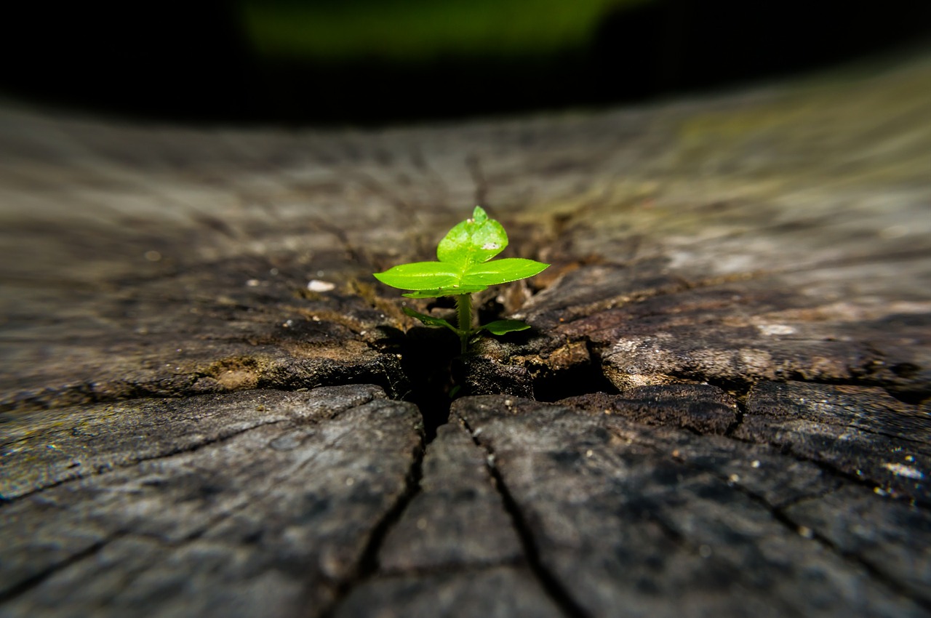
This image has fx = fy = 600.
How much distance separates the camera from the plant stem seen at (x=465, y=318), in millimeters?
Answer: 137 millimetres
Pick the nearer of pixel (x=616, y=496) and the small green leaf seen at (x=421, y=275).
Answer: Pixel (x=616, y=496)
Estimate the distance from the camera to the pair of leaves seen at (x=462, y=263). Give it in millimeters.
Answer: 140 millimetres
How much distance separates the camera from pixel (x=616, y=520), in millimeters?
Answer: 90 millimetres
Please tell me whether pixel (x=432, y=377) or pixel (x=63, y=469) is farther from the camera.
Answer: Pixel (x=432, y=377)
